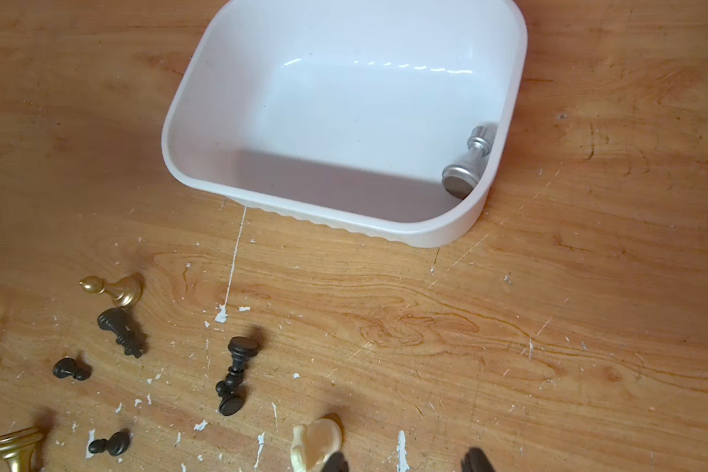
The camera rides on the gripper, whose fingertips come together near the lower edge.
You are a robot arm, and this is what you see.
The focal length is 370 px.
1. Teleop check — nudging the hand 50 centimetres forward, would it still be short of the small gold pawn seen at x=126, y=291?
no
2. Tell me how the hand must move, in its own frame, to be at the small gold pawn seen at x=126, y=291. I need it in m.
left 0.241 metres, down 0.073 metres and forward 0.204 metres
